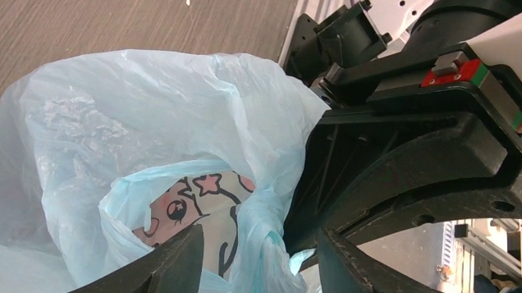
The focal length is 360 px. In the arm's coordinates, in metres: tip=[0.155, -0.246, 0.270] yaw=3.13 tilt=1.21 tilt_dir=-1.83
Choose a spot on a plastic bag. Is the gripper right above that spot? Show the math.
Plastic bag: pixel (121, 121)
Going straight down, the gripper lands at: (119, 260)
Offset right in the image: about -0.045 m
Offset up in the image: about 0.071 m
Image right, in the arm's axes = (cos(yaw), sin(yaw)) = (cos(3.13), sin(3.13)) = (-1.000, 0.012)
Image up, in the arm's axes = (-sin(yaw), cos(yaw)) = (-0.012, -1.000)
Move = offset right * image right + offset up * image up = -0.045 * (-1.000, 0.012) + 0.071 * (-0.012, -1.000) = (0.044, -0.072) m
Goal = tip + move = (0.155, -0.246) + (0.044, -0.072) = (0.199, -0.318) m
Distance to move = sqrt(0.044^2 + (-0.072)^2) = 0.084 m
Lined up (within 0.02 m)? 0.084 >= 0.02, so no
